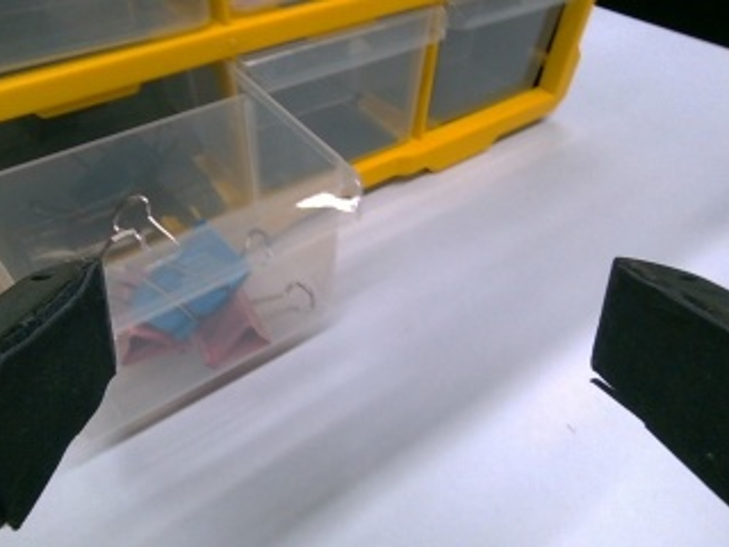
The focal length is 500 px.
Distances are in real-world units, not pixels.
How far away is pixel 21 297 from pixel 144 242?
14.9 cm

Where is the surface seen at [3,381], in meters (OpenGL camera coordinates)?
(-0.047, -0.014, -0.060)

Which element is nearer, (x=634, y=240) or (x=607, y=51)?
(x=634, y=240)

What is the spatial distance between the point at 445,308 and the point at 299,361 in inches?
3.14

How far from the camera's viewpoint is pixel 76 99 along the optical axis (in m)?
0.17

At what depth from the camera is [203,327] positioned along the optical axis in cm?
17.6

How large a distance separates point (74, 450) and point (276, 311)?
0.331 feet

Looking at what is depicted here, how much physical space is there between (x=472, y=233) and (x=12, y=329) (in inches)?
10.32

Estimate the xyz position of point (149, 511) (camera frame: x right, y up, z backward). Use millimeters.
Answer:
(-81, -90, -179)

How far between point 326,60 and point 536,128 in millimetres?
214

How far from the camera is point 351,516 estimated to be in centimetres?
18.5

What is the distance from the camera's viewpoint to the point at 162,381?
181 mm

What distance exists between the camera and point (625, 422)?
22.1 centimetres

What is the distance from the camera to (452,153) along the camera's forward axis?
33.4cm

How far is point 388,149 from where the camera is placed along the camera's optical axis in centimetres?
31.0

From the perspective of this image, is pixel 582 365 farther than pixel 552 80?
No

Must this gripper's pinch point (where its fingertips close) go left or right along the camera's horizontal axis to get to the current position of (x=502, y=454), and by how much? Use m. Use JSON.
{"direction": "right", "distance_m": 0.057}

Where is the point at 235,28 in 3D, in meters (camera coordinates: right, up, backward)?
(-0.053, 0.100, -0.198)

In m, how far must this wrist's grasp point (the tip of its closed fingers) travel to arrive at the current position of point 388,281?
0.15

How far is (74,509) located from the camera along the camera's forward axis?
176mm

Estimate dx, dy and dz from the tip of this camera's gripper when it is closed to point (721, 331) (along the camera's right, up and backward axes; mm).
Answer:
(50, -1, 41)

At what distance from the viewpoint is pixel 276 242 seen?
0.510 feet

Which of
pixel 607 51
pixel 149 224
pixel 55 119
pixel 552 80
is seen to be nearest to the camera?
pixel 55 119

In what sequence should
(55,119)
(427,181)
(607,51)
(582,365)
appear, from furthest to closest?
1. (607,51)
2. (427,181)
3. (582,365)
4. (55,119)

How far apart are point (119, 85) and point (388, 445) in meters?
0.18

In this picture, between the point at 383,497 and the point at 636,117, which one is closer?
the point at 383,497

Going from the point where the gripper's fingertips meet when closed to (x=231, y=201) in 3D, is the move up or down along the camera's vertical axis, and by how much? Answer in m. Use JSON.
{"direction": "up", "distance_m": 0.041}
